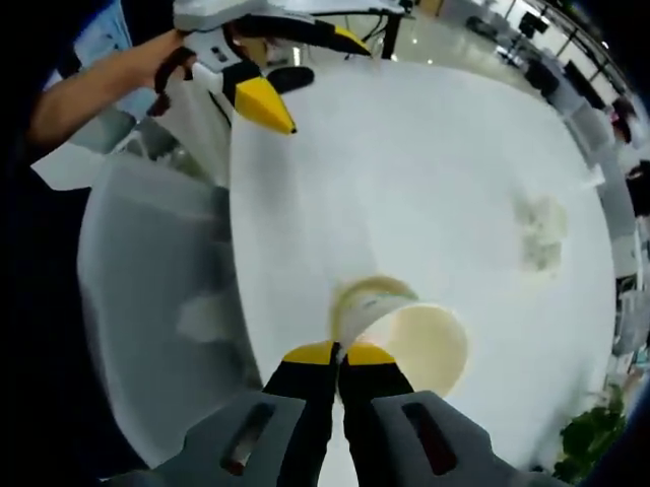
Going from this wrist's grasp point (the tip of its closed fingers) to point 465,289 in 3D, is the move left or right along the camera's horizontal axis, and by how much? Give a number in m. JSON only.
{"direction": "right", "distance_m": 0.163}

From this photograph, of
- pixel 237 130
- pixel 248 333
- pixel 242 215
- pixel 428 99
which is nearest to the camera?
pixel 248 333

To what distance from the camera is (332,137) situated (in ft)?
0.950

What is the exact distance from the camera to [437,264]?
253 mm

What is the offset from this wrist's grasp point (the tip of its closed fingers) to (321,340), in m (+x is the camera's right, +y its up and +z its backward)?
(-0.028, -0.054, -0.104)

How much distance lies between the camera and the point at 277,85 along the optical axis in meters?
0.300

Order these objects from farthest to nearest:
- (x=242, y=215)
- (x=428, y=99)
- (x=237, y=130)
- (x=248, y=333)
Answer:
(x=428, y=99) → (x=237, y=130) → (x=242, y=215) → (x=248, y=333)

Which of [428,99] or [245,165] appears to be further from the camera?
[428,99]

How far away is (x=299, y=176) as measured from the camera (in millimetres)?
275

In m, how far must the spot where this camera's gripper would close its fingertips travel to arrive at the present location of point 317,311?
0.118

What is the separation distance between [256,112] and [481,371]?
397 mm

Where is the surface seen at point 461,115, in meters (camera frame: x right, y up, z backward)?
(0.251, 0.261, -0.316)

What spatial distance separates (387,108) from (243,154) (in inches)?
9.84

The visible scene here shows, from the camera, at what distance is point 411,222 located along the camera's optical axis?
0.264 meters

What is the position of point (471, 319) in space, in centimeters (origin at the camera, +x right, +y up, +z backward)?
(18.5, -9.9, -23.8)

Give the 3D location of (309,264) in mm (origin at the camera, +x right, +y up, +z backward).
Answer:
(-31, -21, -250)

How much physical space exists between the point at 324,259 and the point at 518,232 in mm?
325

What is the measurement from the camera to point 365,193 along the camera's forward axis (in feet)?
0.889

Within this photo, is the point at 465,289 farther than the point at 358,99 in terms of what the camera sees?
No

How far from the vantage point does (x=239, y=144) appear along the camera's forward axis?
0.286 metres

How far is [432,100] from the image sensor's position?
1.047ft

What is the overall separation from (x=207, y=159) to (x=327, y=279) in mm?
902

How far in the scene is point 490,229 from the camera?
0.266 metres

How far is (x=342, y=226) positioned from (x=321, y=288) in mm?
78

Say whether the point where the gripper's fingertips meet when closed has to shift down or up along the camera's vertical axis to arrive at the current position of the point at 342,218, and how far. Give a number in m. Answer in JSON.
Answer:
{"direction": "up", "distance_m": 0.089}

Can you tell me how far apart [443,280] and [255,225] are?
0.818 feet

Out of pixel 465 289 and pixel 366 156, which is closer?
pixel 465 289
